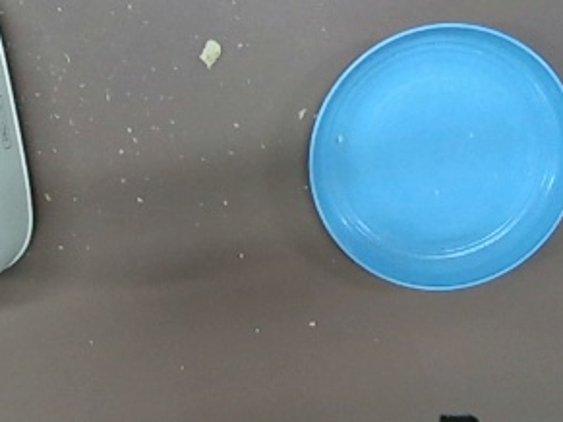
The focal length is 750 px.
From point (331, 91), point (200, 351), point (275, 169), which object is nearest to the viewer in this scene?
point (331, 91)

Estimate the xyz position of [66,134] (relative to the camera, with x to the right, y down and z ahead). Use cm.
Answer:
(-16.1, -5.8, 55.7)

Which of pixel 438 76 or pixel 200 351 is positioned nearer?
pixel 438 76

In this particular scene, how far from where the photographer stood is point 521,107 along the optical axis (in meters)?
0.55

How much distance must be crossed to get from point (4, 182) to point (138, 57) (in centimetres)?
13.0

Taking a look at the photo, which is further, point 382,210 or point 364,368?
point 364,368

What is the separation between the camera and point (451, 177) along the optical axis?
0.57m

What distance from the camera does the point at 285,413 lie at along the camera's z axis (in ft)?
2.05

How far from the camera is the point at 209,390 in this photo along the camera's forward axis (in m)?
0.62

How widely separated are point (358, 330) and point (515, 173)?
0.566 feet

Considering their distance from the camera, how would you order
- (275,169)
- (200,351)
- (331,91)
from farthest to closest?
(200,351) > (275,169) > (331,91)

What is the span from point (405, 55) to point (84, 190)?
26.1 centimetres

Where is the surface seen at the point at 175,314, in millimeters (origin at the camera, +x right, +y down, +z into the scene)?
(-84, 81, 599)

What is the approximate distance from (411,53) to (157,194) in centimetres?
21.7

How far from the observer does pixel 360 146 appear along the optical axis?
560 millimetres

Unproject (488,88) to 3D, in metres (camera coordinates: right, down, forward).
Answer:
(0.152, -0.091, 0.549)

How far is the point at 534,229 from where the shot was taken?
572mm

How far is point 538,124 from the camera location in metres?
0.56

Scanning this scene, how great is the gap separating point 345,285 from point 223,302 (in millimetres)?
97

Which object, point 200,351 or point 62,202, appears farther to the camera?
point 200,351

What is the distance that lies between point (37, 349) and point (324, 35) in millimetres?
333

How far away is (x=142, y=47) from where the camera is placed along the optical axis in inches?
21.28

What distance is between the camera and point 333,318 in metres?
0.60
